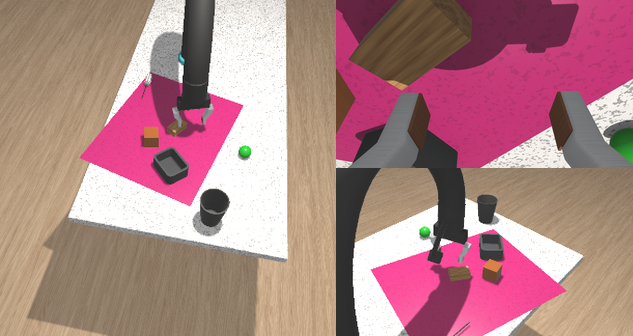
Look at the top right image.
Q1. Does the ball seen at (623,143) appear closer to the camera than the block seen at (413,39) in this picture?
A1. No.

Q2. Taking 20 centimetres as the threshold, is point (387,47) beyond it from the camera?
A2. No.

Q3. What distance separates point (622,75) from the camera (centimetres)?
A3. 15.2

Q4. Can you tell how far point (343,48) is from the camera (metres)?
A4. 0.129

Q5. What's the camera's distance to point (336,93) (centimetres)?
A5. 14.2

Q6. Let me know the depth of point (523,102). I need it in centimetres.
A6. 17.5

